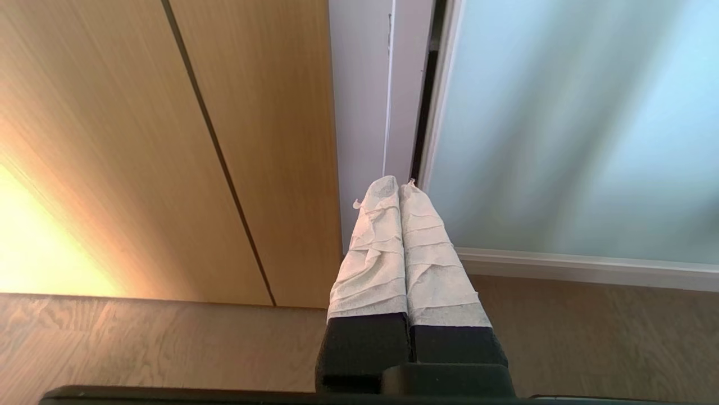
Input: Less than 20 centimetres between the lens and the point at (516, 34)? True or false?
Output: false
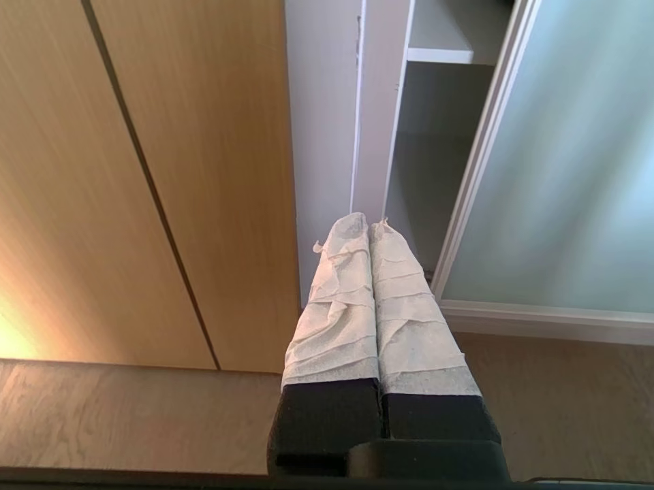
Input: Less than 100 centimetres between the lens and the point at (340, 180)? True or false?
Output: true
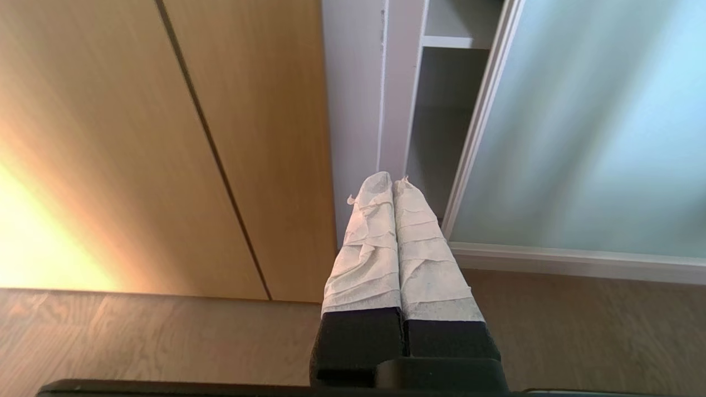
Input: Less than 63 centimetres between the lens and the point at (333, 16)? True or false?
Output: true
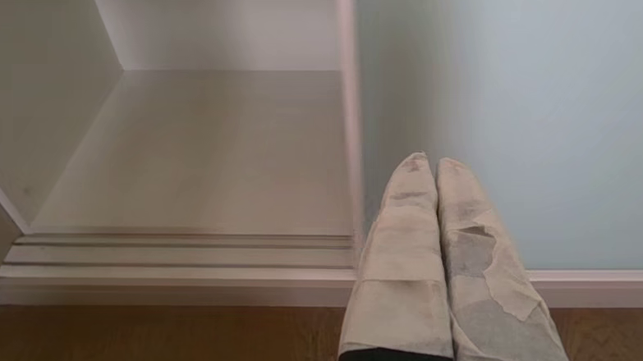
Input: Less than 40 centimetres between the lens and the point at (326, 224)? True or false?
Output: false
